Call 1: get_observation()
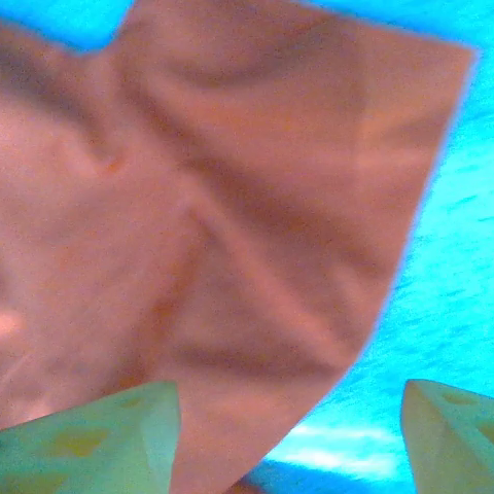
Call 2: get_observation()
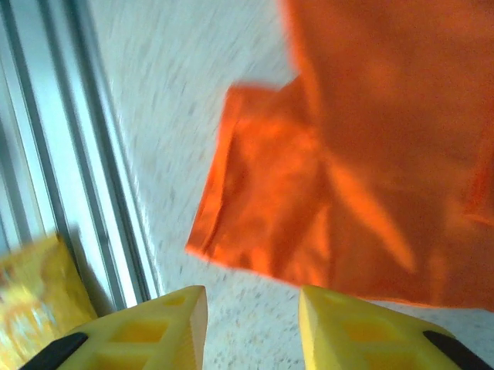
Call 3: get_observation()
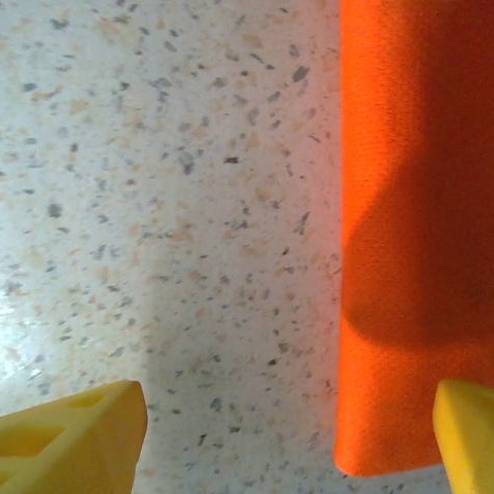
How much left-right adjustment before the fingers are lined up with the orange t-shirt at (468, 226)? 49 millimetres right
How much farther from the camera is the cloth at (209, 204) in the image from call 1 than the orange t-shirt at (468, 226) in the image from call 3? 79 millimetres
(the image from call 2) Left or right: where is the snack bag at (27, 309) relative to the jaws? left
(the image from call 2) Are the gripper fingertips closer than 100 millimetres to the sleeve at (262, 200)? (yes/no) no
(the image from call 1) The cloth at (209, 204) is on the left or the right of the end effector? left
